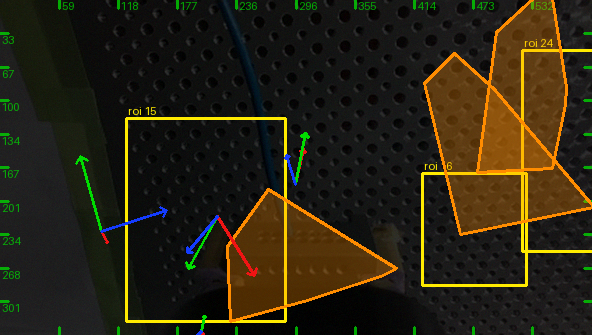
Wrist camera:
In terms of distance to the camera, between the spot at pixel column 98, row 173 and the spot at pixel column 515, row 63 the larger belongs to the spot at pixel column 98, row 173.
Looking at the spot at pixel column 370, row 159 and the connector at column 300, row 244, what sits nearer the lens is the connector at column 300, row 244.
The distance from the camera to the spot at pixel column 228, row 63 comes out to 31 cm.
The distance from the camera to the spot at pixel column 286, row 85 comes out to 31 cm.
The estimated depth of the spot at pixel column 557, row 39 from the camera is 29 cm.
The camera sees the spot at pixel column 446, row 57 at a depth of 30 cm.
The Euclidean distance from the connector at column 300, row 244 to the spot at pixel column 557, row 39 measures 28 cm.
